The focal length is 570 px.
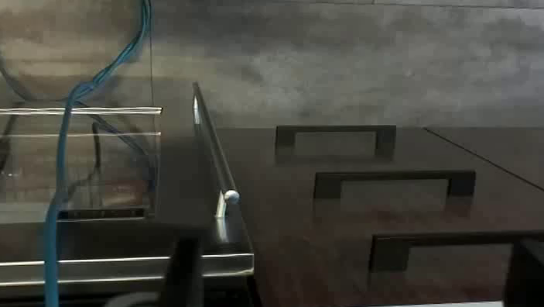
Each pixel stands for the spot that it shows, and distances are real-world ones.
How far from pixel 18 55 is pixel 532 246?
1151 millimetres

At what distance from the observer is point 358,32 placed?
1208 mm

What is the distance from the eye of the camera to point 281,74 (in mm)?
1203

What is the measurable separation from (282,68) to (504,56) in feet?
1.593

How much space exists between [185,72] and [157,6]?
137 mm

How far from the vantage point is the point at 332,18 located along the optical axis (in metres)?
1.191

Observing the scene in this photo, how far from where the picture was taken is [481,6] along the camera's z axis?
4.050 feet

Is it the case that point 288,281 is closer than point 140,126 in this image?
Yes

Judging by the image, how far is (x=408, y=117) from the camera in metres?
1.273

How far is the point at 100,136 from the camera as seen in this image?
31.59 inches

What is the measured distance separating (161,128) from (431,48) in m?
0.662

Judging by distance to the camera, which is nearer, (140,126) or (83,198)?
(83,198)

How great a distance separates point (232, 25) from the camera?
3.813 feet

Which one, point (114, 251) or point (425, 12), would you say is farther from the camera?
point (425, 12)

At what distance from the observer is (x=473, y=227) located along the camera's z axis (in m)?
0.615

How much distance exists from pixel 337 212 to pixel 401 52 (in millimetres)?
675

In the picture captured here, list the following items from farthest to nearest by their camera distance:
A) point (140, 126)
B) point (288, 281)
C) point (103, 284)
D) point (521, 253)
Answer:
point (140, 126) → point (288, 281) → point (103, 284) → point (521, 253)

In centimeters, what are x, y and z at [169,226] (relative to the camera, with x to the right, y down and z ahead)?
(-8.9, 6.3, 48.2)

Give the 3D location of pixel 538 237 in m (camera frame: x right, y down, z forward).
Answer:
(0.255, 0.081, 0.552)

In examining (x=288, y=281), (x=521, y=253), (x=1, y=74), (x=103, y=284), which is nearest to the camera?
(x=521, y=253)

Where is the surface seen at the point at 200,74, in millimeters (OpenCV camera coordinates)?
(-147, -162, 1177)

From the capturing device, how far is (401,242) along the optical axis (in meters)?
0.518

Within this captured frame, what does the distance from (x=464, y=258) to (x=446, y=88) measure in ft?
2.590
